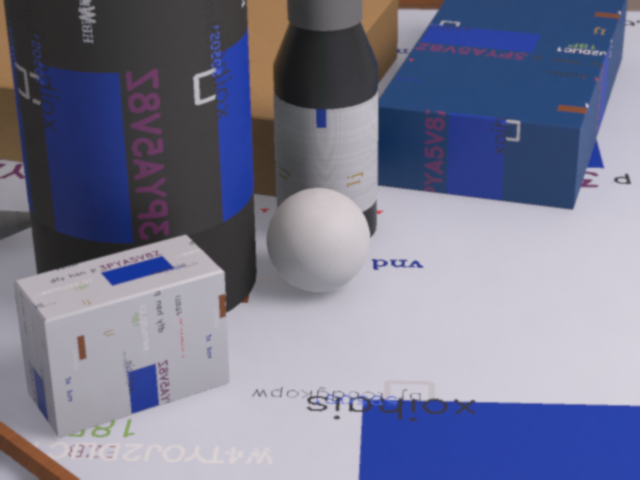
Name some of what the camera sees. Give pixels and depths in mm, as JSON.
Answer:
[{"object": "bottle", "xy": [327, 104], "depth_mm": 574}, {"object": "box", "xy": [502, 100], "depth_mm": 641}]

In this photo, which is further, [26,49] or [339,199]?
[339,199]

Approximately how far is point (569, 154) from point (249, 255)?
0.151 metres

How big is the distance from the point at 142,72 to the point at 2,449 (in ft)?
0.446

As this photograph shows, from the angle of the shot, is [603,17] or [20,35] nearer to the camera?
[20,35]

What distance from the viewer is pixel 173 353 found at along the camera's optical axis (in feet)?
1.644

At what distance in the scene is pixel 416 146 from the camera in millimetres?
642

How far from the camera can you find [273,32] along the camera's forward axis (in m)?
0.723

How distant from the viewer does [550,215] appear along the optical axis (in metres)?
0.630

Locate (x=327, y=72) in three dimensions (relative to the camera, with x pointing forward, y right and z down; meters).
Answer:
(0.569, 0.003, -0.066)

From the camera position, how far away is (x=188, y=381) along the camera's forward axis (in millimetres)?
510

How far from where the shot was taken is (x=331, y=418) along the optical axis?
501mm

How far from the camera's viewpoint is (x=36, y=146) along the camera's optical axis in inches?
20.76

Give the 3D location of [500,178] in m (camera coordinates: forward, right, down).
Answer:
(0.637, 0.079, -0.027)

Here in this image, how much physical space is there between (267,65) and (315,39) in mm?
119

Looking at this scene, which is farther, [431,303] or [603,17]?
[603,17]

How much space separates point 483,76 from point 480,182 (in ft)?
0.183

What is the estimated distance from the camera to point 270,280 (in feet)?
1.916
